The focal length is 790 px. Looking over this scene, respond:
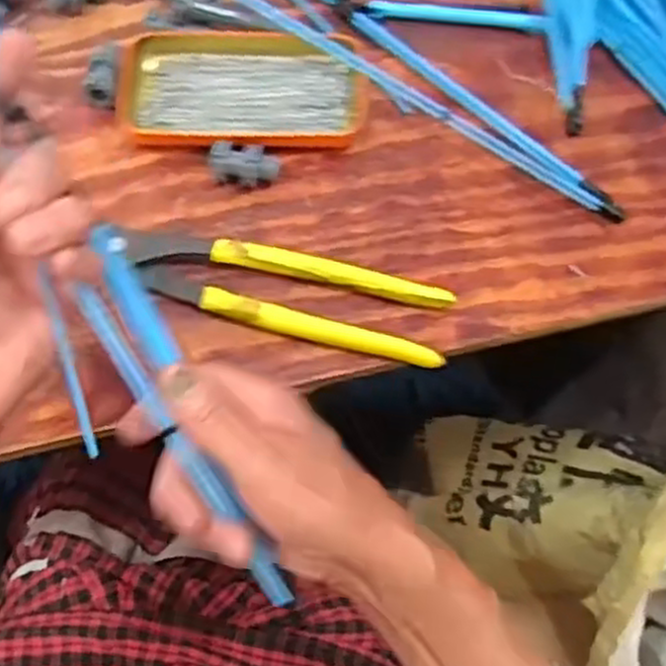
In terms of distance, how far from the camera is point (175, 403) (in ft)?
1.119

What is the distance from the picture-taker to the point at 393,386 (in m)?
1.057

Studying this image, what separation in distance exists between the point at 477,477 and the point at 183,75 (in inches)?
22.49

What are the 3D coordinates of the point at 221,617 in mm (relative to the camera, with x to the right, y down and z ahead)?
(-83, 209, 554)

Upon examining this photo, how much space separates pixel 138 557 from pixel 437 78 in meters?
0.416

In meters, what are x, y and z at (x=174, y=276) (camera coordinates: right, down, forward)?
(-0.095, -0.032, 0.456)

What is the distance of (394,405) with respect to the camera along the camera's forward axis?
41.56 inches

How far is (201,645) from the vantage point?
534 mm

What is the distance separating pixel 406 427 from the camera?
1.050 m

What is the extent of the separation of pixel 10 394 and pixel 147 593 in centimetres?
31.1

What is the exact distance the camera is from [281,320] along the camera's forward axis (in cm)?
44.0

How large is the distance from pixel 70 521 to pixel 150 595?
9.9cm

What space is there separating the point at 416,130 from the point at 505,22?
9.3 cm

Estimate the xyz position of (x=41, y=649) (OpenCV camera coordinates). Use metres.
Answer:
(-0.215, 0.233, 0.536)

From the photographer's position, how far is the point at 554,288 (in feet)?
1.561

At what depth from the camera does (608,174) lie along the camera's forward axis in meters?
0.519

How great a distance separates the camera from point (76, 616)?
1.797ft

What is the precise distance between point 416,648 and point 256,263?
8.88 inches
